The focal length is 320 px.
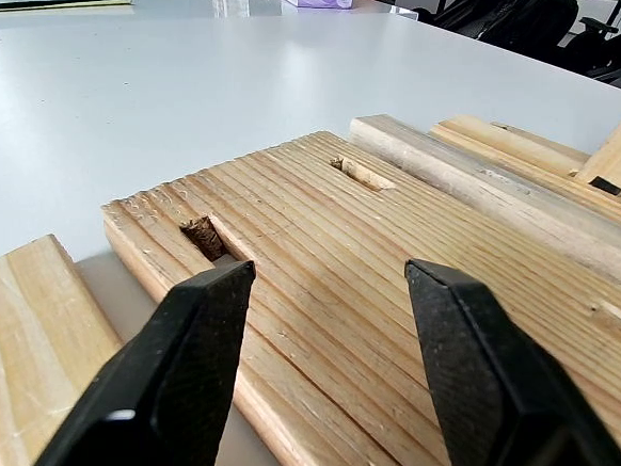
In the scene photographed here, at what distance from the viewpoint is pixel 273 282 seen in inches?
4.91

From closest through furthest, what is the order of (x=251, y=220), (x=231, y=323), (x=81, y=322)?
(x=231, y=323), (x=81, y=322), (x=251, y=220)

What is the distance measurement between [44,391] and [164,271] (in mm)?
49

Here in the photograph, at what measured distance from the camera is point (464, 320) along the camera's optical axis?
63 millimetres

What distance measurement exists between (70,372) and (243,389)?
50 millimetres

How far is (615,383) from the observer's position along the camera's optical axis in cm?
10.5

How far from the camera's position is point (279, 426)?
0.089m

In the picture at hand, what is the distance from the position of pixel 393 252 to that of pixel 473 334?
86 millimetres

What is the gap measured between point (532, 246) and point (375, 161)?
96 millimetres

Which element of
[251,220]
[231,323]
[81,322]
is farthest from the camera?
[251,220]

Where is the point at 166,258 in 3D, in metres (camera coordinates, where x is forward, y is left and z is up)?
(0.128, 0.056, -0.010)

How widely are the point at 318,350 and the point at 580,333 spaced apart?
0.103 m

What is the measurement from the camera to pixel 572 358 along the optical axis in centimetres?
11.2

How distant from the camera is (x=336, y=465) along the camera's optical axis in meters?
0.081

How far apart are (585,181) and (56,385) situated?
0.288 metres

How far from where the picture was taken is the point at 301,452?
0.084m

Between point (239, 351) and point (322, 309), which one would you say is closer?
point (239, 351)

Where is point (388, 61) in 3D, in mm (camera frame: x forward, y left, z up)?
(434, -103, 225)

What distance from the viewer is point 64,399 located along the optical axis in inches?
3.53

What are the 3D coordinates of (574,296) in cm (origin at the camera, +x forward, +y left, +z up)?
(13.3, -11.2, -2.7)

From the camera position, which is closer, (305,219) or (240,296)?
(240,296)

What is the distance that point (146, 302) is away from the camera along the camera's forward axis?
0.470 feet

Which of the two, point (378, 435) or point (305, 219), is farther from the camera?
point (305, 219)
